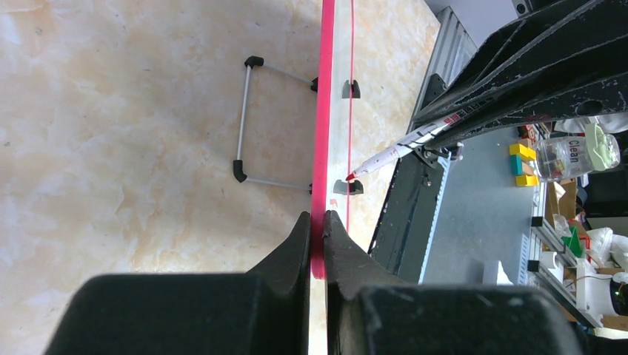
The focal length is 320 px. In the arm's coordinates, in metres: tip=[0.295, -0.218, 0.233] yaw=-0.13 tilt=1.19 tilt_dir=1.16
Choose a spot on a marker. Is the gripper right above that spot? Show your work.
Marker: pixel (415, 140)
Going straight down, the gripper lands at: (195, 236)
Error right in the image ≈ 0.064 m
Error up in the image ≈ 0.050 m
Image right, in the arm's axes = (cos(yaw), sin(yaw)) = (cos(-0.13), sin(-0.13)) = (0.992, -0.130)
Image up, in the arm's axes = (-sin(yaw), cos(yaw)) = (0.130, 0.992)
Move = error right × image right + error up × image up = 0.064 × (0.992, -0.130) + 0.050 × (0.130, 0.992) = (0.070, 0.041) m
Goal = tip + move = (0.295, -0.218) + (0.070, 0.041) = (0.365, -0.177) m
Distance to move = √(0.070² + 0.041²) = 0.081 m
Lined up (within 0.02 m)? 0.081 ≥ 0.02, so no
